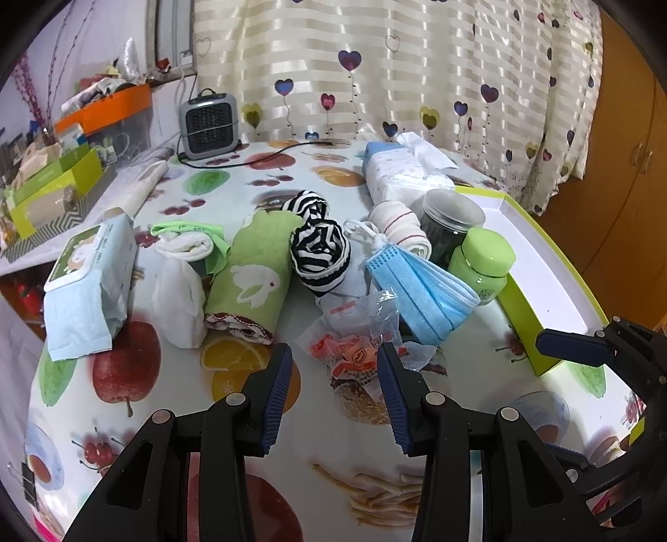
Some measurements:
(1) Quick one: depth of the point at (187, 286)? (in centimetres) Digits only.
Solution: 15.0
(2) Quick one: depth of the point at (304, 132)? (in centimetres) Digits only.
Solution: 58.5
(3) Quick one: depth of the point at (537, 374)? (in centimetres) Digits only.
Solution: 17.0
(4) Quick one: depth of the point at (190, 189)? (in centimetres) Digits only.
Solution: 34.3
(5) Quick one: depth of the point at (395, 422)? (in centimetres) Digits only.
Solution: 7.9
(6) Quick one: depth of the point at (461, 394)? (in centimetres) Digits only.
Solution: 16.4
